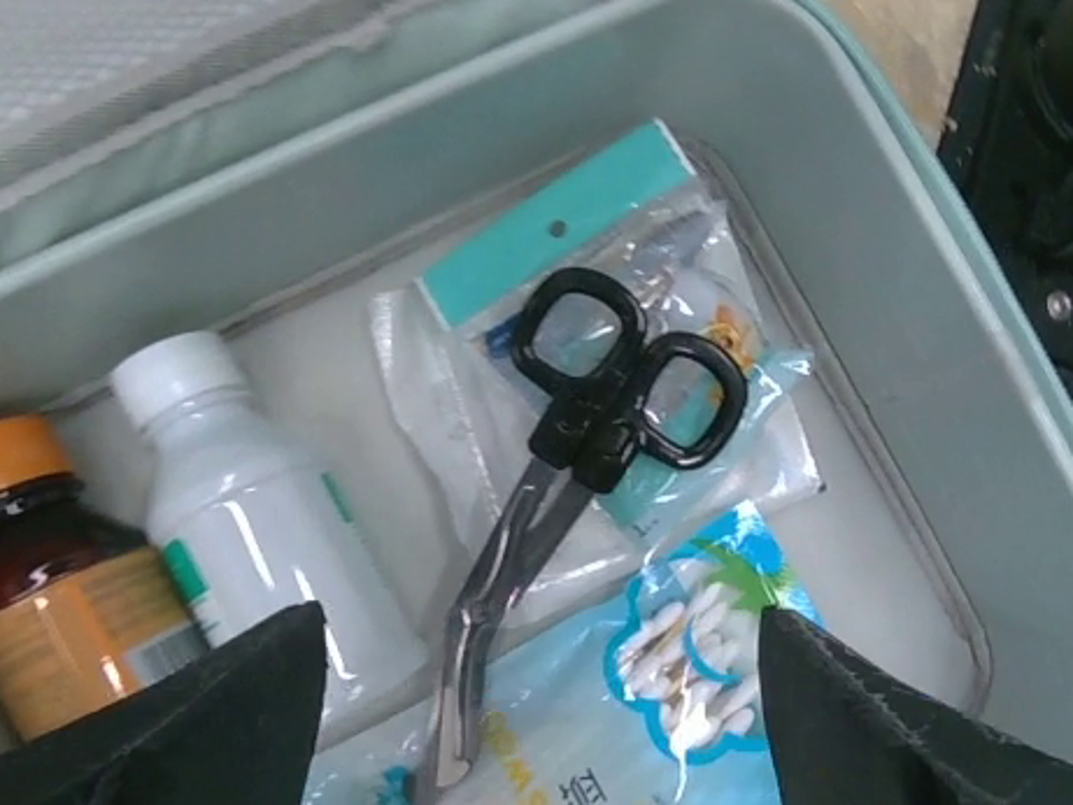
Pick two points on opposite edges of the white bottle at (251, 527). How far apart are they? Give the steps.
True size ≈ 9.7 cm
Edge pixels: (151, 348), (352, 707)
Size in the image = √((352 − 151)² + (707 − 348)²) = 411 px
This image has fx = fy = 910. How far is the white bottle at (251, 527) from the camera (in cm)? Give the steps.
Depth = focal length × true size ÷ size in the image = 910 × 9.7 ÷ 411 = 21.5 cm
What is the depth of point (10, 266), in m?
0.175
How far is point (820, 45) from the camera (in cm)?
20.9
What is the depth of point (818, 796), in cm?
11.2
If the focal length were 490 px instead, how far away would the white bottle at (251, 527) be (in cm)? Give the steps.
Depth = focal length × true size ÷ size in the image = 490 × 9.7 ÷ 411 = 11.6 cm
